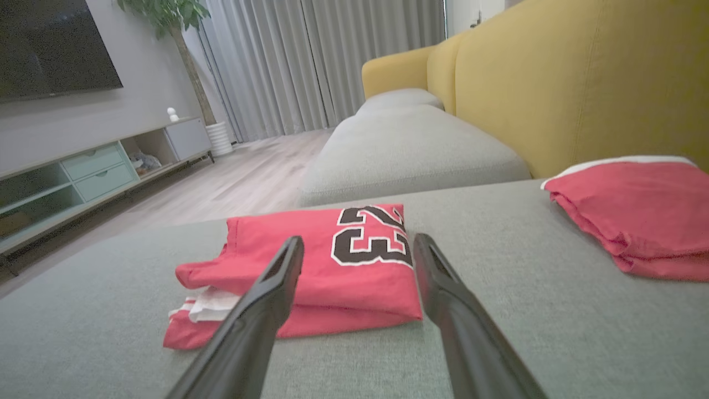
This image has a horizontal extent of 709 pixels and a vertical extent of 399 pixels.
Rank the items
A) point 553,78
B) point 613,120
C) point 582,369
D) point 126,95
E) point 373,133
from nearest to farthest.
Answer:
point 582,369 → point 613,120 → point 553,78 → point 373,133 → point 126,95

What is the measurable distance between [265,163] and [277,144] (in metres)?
0.860

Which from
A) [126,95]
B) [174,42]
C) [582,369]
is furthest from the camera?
[174,42]

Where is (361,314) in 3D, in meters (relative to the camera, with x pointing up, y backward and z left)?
(-0.071, -0.209, -0.005)

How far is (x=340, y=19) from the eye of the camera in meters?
3.069

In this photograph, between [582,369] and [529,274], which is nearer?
[582,369]

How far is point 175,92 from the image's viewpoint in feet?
9.425

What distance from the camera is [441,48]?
67.93 inches

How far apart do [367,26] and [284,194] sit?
8.415 feet

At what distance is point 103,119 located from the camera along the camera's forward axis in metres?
2.108

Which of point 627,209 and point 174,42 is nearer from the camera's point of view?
point 627,209

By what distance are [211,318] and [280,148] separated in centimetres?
298.2

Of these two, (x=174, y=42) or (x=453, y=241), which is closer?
(x=453, y=241)

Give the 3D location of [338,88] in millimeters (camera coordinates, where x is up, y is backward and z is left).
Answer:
(1674, -3424, 213)

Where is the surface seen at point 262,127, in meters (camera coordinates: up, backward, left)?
(1.294, -3.756, 1.281)

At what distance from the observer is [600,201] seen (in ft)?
0.819

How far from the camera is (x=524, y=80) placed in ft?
2.076

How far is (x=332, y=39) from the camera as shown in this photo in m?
3.173

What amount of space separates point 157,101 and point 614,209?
11.288 feet

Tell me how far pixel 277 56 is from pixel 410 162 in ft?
11.342

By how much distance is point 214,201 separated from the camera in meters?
1.782

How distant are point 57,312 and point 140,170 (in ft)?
7.977

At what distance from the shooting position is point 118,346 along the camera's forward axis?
9.53 inches
